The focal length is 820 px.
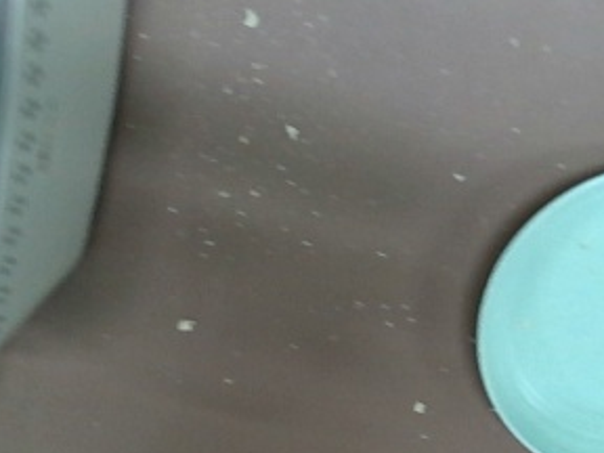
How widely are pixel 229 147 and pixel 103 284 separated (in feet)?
0.37

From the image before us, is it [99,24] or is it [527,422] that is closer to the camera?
[99,24]

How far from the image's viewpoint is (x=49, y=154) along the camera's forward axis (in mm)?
345

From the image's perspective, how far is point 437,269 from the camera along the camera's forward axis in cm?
47.6

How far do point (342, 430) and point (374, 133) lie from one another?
0.617 feet

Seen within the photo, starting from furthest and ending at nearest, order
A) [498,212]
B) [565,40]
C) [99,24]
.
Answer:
[498,212] > [565,40] > [99,24]

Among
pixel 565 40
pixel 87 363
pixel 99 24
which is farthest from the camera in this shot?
pixel 87 363

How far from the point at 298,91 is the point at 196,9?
0.07 metres

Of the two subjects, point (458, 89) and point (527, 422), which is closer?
point (458, 89)

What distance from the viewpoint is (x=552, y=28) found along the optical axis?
1.427 ft

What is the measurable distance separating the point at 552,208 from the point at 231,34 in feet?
0.66

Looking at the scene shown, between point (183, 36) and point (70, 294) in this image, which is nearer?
point (183, 36)

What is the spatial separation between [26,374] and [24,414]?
0.03 m

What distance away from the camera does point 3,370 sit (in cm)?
50.7

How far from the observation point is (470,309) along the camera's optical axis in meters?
0.48

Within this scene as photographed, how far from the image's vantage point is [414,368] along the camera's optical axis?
495 mm

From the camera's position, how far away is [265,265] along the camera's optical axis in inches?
18.90

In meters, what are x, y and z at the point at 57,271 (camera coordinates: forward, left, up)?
(0.425, 0.127, -0.023)

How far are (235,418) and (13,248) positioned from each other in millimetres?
225

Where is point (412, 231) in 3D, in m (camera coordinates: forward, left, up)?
(0.471, -0.064, -0.003)

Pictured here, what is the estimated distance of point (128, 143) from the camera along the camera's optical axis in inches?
18.19

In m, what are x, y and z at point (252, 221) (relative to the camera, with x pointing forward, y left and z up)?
(0.472, 0.029, 0.003)

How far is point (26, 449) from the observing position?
0.52 meters
